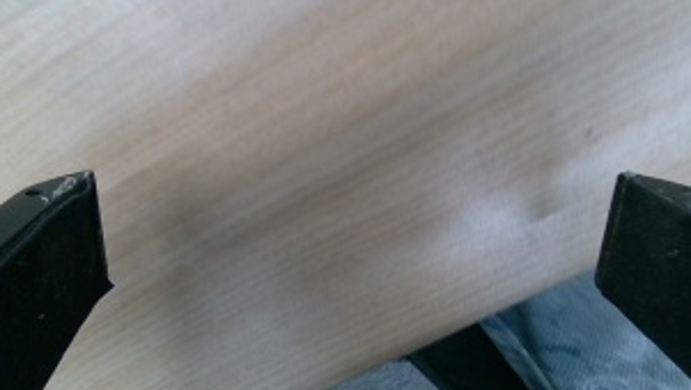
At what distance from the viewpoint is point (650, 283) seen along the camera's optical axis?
82mm

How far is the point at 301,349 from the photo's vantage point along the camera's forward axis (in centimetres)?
12.5

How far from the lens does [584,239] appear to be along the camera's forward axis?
117mm

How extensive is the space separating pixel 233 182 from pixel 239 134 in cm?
1.1

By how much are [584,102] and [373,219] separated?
0.05m

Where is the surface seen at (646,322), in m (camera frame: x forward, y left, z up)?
(0.084, -0.047, -0.020)

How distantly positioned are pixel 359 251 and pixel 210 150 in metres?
0.04

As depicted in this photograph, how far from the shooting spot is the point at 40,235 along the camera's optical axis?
66 millimetres

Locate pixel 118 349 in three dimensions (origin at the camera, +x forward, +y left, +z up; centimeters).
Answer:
(12.4, 5.9, -4.0)

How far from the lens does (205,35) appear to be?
3.86 inches

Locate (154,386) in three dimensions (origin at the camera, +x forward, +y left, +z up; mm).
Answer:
(129, 51, -51)

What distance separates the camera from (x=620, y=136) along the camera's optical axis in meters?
0.11

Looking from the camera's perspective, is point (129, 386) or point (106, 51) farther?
point (129, 386)

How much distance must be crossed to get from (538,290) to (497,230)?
0.02 metres

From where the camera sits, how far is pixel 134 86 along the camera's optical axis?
10.1 cm

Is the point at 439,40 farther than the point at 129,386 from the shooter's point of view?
No

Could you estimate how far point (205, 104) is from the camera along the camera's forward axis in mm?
103

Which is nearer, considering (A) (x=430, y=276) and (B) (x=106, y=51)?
(B) (x=106, y=51)

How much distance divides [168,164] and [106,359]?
0.06 meters

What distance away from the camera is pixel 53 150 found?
0.10 metres
